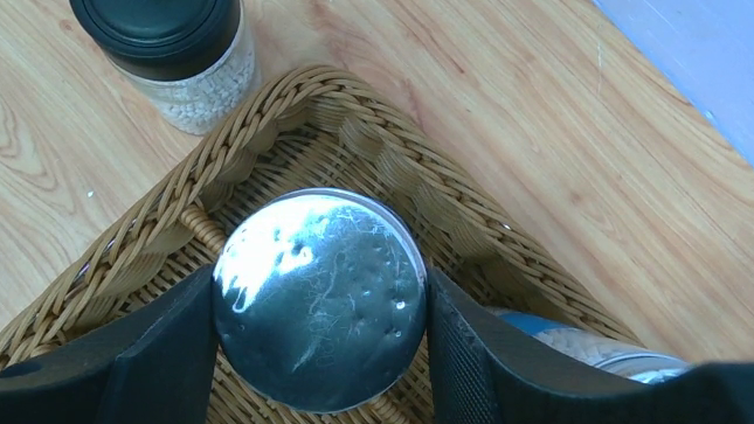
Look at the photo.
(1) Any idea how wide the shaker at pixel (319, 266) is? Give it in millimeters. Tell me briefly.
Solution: Approximately 51 millimetres.
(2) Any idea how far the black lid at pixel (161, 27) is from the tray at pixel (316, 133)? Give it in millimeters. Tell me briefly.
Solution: Roughly 113 millimetres.
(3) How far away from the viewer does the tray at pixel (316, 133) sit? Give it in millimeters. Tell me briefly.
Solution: The tray at pixel (316, 133) sits about 284 millimetres away.
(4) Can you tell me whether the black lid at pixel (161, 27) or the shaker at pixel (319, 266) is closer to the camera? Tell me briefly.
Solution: Closer: the shaker
